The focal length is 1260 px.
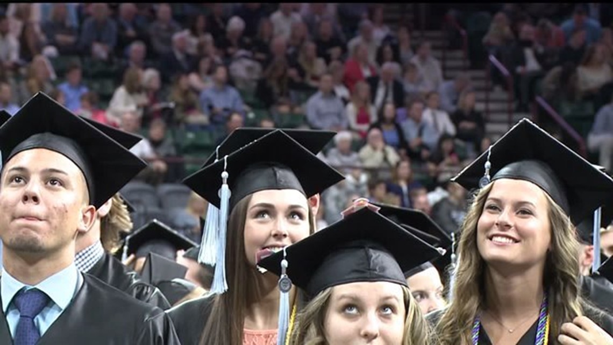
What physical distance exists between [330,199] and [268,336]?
23.0 ft

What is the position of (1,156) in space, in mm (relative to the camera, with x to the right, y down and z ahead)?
(-926, -47, 3814)

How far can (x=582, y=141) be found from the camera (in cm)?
1395

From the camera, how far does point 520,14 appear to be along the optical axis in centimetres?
1639

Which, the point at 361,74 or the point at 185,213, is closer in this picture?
the point at 185,213

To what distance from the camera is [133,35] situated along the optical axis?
542 inches

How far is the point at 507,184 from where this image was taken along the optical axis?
4.12 metres

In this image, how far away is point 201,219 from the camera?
5.98 m

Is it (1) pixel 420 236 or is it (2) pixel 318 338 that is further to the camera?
(1) pixel 420 236

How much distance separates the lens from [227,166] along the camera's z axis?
4.57 meters

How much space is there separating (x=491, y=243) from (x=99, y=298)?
1247 mm

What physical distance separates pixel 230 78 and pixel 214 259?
9455mm

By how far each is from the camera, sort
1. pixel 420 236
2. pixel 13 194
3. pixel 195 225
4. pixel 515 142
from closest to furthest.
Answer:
1. pixel 13 194
2. pixel 515 142
3. pixel 420 236
4. pixel 195 225

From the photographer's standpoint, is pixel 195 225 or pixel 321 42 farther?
pixel 321 42

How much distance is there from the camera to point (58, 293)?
3.61 metres

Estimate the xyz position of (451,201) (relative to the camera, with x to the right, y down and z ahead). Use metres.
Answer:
(1.33, 0.26, 11.50)

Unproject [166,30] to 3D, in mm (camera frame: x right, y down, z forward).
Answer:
(-1564, -1591, 14070)

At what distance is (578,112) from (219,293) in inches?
425

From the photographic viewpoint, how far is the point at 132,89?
40.6 ft

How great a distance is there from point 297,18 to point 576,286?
11.1 m

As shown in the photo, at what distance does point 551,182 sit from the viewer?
4188mm

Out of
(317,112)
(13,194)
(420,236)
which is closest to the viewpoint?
(13,194)

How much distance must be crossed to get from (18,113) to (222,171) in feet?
3.35
